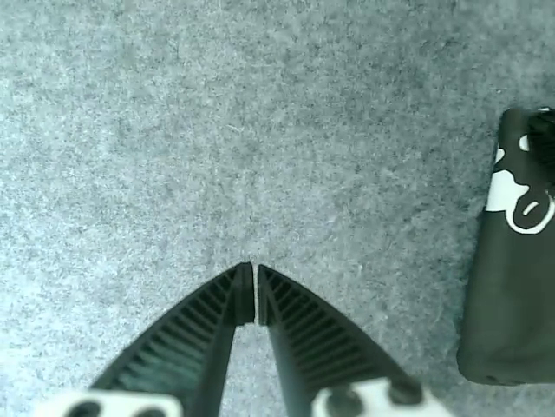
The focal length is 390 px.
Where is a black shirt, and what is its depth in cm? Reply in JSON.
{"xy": [511, 287], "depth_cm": 22.8}
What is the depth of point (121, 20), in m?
0.21
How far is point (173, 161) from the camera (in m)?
0.22
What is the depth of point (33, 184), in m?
0.23
